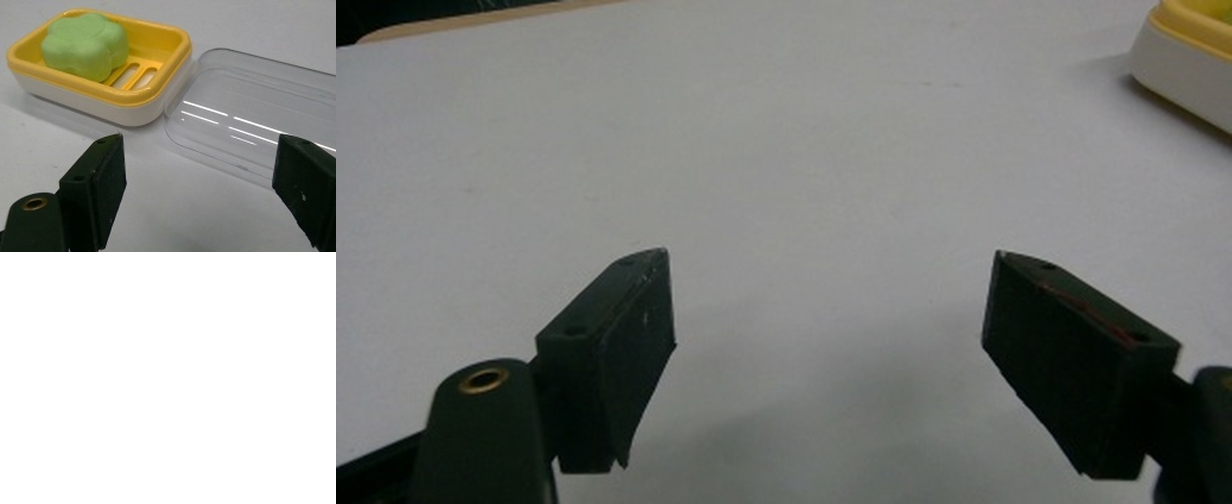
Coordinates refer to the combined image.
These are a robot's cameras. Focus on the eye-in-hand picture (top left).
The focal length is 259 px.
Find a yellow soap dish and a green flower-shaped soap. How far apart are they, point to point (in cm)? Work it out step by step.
Yellow soap dish: pixel (106, 97), depth ≈ 16.8 cm
Green flower-shaped soap: pixel (87, 45), depth ≈ 18.3 cm
Gap in the image plane ≈ 4.4 cm
Depth gap = 18.3 − 16.8 = 1.5 cm
Straight-line distance = √(gap in the image plane² + depth gap²) = √(4.4² + 1.5²) = 4.6 cm
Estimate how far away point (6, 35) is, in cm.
28.0
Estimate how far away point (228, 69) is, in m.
0.231
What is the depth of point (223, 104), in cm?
20.5
